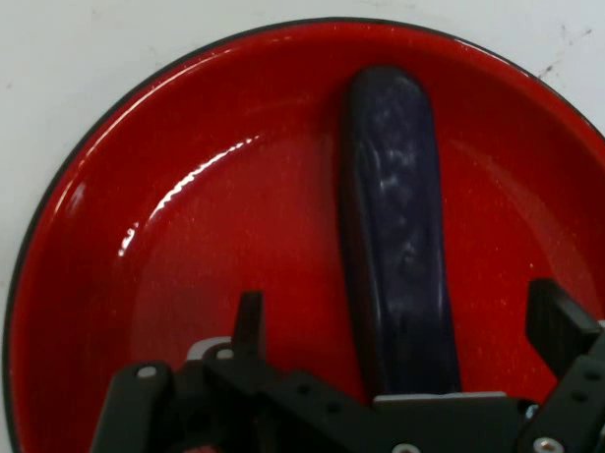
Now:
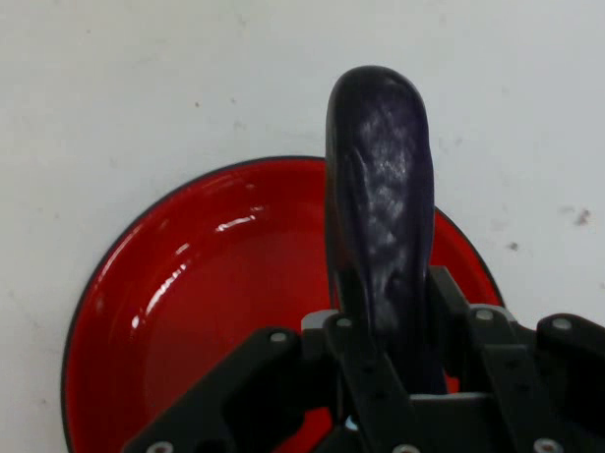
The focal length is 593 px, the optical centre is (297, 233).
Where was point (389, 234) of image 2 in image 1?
moved
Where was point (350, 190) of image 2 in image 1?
moved
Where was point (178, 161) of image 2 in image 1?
[191, 21]
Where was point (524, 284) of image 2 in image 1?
out of view
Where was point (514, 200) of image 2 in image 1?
out of view
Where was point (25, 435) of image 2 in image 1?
out of view
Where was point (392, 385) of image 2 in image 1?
on the gripper
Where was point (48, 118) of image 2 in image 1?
out of view
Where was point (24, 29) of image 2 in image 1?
out of view
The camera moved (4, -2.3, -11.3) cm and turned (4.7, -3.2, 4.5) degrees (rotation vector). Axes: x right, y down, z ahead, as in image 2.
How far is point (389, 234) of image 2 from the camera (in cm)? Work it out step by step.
Match in image 1: it moved, so can't triangulate
Depth by eye ≈ 18.1 cm
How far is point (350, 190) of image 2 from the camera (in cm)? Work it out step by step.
Match in image 1: it moved, so can't triangulate
Depth by eye ≈ 18.3 cm
